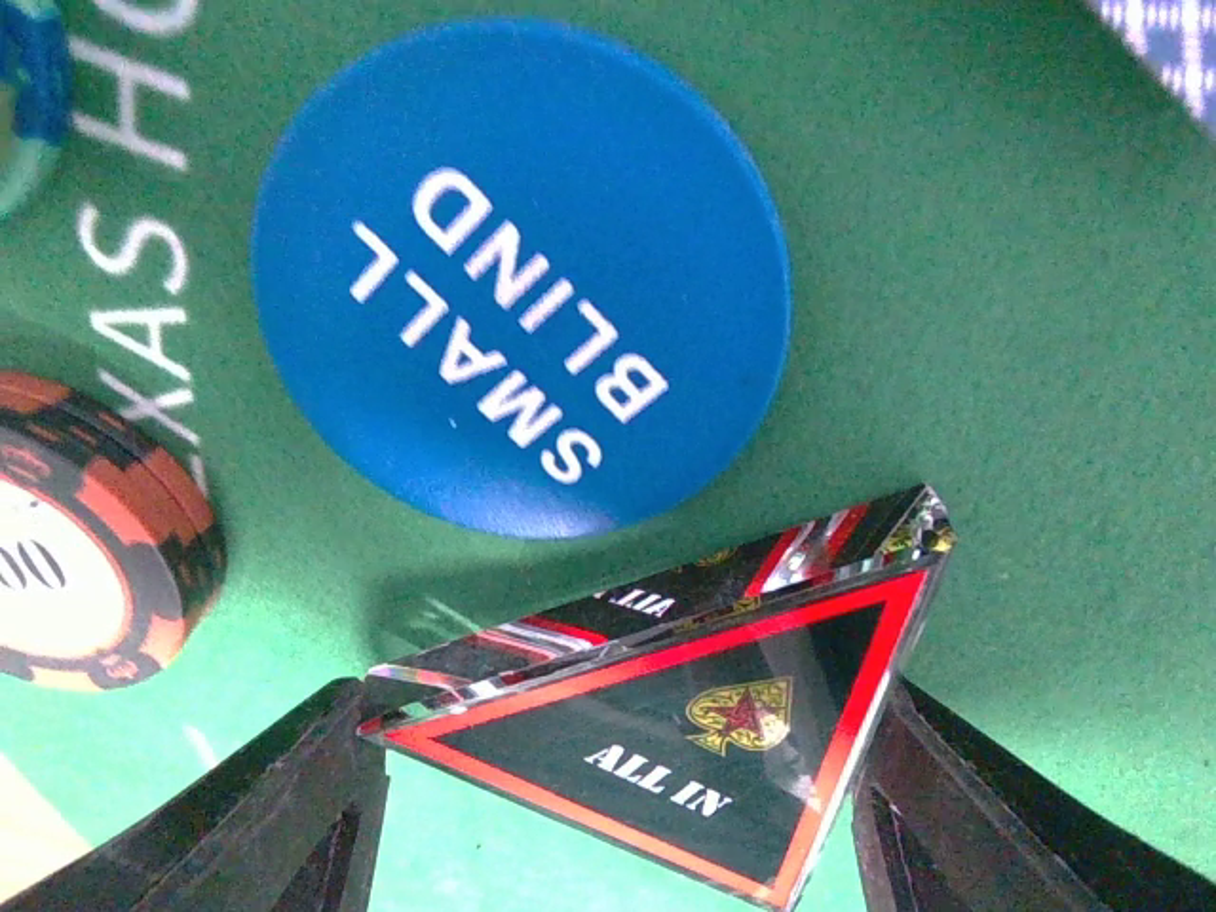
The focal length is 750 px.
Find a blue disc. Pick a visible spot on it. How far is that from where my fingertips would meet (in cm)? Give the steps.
Where the fingertips would meet: at (614, 714), depth ≈ 9.6 cm
Blue disc: at (521, 265), depth ≈ 6.3 cm
Ahead = object depth - fingertip depth = 6.3 - 9.6 = -3.3 cm
Right of the fingertips ≈ -0.8 cm
Down from the fingertips ≈ -4.9 cm
Straight-line distance = √(ahead² + right² + down²) = √((-3.3)² + (-0.8)² + (-4.9)²) = 6.0 cm
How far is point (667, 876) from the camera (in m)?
0.120
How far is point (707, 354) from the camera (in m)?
0.066
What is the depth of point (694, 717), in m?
0.082
